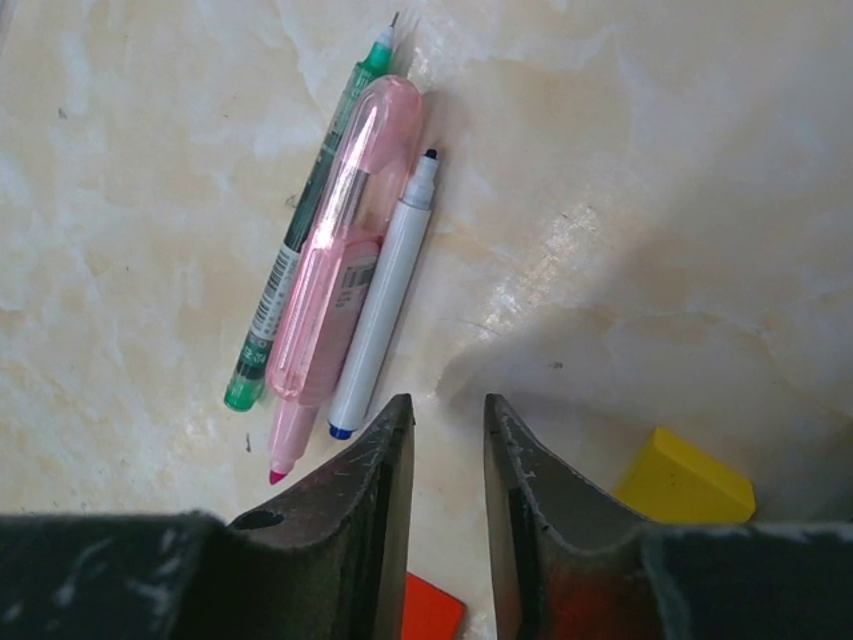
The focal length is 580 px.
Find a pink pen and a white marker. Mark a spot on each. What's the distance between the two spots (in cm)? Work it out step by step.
Pink pen: pixel (380, 136), depth ≈ 13.2 cm
White marker: pixel (412, 210), depth ≈ 14.2 cm
Gap across the image ≈ 1.6 cm
Depth gap = 14.2 − 13.2 = 1.0 cm
Total distance = √(gap across the image² + depth gap²) = √(1.6² + 1.0²) = 1.9 cm
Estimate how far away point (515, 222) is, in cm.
14.0
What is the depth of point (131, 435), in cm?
21.6
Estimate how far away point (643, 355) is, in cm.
13.5
